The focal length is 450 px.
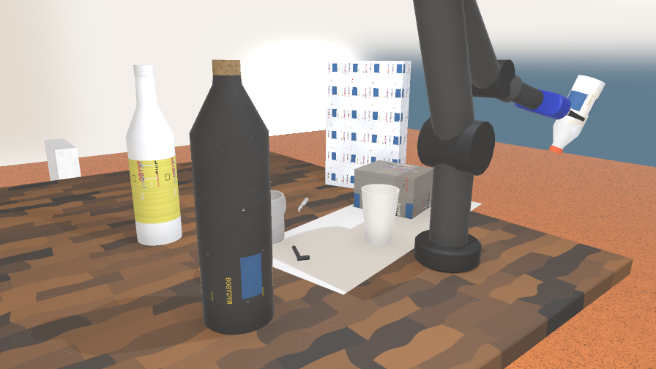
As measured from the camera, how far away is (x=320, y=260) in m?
0.73

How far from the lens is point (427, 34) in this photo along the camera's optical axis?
0.58m

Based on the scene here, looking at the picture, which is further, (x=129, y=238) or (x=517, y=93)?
(x=517, y=93)

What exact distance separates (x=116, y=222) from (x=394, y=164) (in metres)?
0.59

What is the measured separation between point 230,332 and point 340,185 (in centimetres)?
65.8

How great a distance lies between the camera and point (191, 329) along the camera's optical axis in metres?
0.54

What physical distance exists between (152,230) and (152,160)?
12.2cm

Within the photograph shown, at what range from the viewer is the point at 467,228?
0.70 meters

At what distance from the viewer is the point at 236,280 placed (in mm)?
511

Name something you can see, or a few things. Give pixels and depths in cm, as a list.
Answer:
- bottle (580, 106): 103.0 cm
- box (400, 177): 90.9 cm

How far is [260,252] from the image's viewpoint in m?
0.52

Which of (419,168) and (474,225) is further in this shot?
(419,168)

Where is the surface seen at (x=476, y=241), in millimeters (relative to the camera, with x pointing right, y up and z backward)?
(236, -90, -718)

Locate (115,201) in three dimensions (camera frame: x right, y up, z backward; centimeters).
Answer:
(-47.9, -3.9, -101.6)

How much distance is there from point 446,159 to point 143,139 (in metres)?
0.48

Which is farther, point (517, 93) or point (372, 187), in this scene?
point (517, 93)

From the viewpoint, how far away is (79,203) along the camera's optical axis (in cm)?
100.4

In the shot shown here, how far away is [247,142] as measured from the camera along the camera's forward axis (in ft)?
1.56
